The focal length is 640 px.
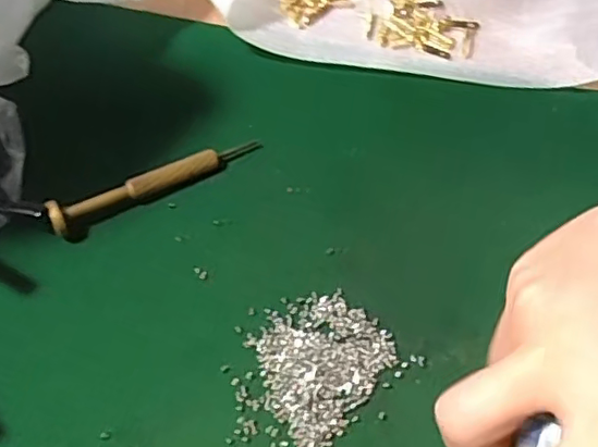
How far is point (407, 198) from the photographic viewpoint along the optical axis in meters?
0.28

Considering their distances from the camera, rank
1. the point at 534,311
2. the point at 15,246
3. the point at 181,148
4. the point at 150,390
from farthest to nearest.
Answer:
the point at 181,148 → the point at 15,246 → the point at 150,390 → the point at 534,311

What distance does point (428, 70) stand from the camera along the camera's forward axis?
32.0 centimetres

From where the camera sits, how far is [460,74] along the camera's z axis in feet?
1.05

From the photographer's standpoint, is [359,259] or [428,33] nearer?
[359,259]

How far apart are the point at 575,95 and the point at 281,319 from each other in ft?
0.61

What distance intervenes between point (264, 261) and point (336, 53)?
0.12m

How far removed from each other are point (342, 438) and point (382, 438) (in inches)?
0.57

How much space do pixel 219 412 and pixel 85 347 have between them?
0.191ft

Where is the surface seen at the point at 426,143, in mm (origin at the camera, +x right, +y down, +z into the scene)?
(60, -38, 302)

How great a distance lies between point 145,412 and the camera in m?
0.23

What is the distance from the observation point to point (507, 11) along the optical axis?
33.9 centimetres

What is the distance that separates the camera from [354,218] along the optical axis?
0.28 meters

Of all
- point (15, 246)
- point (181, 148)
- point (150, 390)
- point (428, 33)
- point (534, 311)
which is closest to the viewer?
point (534, 311)

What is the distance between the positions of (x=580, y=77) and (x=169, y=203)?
0.679 ft

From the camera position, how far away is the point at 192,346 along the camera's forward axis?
0.24 m

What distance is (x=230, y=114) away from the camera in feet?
0.99

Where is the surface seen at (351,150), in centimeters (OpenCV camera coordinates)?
(2.4, -3.4, 29.5)

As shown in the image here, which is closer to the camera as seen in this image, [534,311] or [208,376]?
[534,311]

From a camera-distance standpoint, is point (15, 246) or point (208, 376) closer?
point (208, 376)

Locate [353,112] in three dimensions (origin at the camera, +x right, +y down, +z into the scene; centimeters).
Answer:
(2.6, -5.3, 30.5)

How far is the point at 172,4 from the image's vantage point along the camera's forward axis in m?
0.34

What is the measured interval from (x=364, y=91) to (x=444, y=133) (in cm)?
4.4
